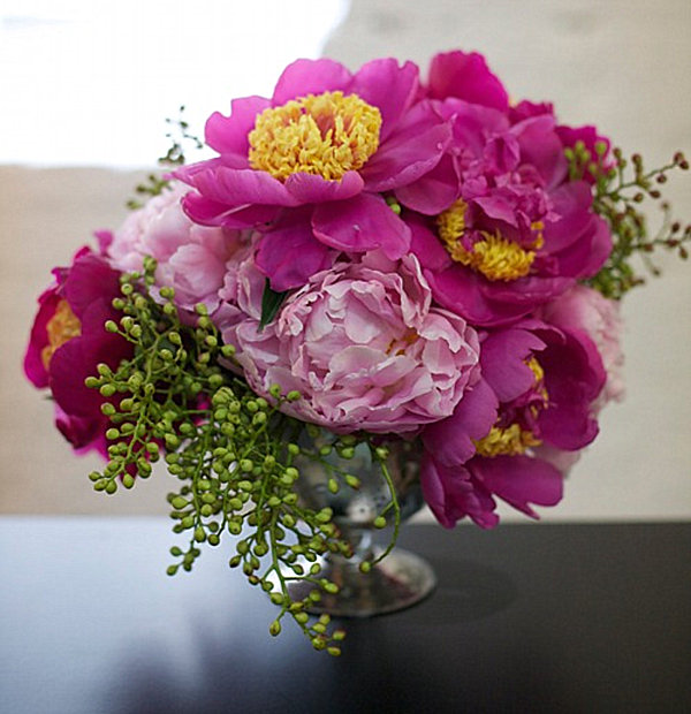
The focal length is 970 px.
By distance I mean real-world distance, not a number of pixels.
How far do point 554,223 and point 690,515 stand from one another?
1.05 meters

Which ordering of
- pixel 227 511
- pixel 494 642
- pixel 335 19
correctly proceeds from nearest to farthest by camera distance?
pixel 227 511 < pixel 494 642 < pixel 335 19

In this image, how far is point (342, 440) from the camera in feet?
1.84

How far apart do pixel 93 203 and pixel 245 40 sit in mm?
348

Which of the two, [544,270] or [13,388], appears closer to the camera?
[544,270]

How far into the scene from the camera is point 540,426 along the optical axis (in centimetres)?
62

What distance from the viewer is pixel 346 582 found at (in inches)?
28.6

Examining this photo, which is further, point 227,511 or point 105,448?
point 105,448

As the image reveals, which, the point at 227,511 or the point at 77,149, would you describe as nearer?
the point at 227,511

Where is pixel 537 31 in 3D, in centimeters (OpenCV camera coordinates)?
(30, -50, 149)

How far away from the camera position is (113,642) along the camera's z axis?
2.11 feet

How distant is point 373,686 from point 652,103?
3.88 feet

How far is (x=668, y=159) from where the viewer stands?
4.95ft

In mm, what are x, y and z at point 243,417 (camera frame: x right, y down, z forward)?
(-58, 35, 551)

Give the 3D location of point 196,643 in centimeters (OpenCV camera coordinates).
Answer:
(-10, 19, 65)

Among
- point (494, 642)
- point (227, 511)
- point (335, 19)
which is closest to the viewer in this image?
point (227, 511)

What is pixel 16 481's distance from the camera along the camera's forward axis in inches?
60.7

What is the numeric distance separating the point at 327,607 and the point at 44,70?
1103mm

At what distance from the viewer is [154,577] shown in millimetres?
773

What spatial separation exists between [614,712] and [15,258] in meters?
1.24

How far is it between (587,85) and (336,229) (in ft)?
3.62

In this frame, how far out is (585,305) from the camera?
637 mm

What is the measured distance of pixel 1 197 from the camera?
1524 millimetres
